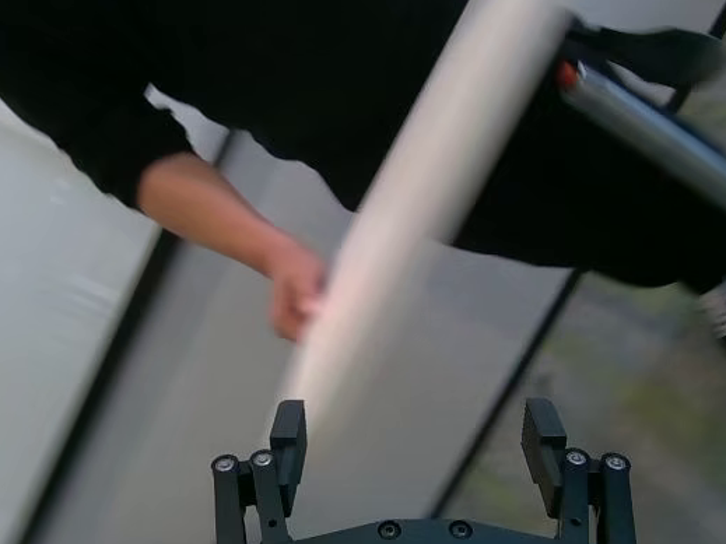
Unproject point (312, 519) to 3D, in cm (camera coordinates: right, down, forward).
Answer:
(-15.0, 74.0, 163.2)

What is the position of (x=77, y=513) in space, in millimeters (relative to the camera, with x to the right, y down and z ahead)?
(-753, 639, 1452)

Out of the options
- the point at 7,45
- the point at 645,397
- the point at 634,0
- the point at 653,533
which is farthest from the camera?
the point at 634,0

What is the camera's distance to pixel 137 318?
1348 millimetres

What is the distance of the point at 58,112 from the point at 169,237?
732 millimetres

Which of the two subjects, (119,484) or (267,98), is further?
(119,484)

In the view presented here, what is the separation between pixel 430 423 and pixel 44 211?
3.807 ft

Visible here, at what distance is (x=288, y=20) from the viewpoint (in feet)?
1.924

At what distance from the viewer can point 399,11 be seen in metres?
0.598

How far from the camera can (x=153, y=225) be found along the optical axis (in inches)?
51.02

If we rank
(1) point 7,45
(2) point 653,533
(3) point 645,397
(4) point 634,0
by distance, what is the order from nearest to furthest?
(1) point 7,45, (2) point 653,533, (3) point 645,397, (4) point 634,0

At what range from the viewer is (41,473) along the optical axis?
1.404 m

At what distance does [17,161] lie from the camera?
1.205m

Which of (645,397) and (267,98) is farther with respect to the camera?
(645,397)

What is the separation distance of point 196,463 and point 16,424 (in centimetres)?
44.4

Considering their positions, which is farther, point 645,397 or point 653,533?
point 645,397

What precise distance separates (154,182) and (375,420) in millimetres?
1147

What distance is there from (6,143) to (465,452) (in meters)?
1.453

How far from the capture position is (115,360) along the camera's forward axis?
1.363 metres

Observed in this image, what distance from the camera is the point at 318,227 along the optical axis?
1.375 metres

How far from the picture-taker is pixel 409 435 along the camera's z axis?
5.380 feet

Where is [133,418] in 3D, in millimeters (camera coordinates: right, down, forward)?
(-586, 376, 1410)

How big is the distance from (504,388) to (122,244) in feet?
3.716
